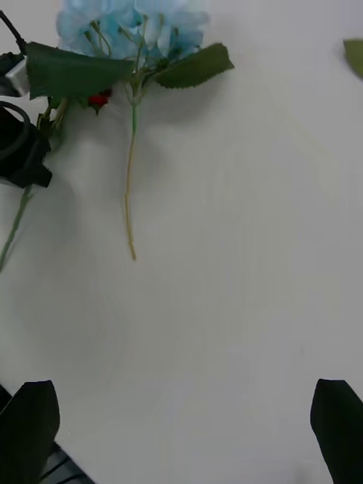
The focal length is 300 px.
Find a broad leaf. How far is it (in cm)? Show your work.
Pixel: (45, 71)
Opposite edges: (27, 70), (132, 70)
Apparent size = 132 - 27 = 105 px
Physical size ≈ 8.9 cm
Depth = focal length · physical size / apparent size = 300 · 8.9 / 105 = 25.4 cm
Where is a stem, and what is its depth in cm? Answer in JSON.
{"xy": [128, 228], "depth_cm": 34.8}
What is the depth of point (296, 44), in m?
0.33
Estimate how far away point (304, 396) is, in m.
0.28
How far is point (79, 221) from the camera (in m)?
0.36
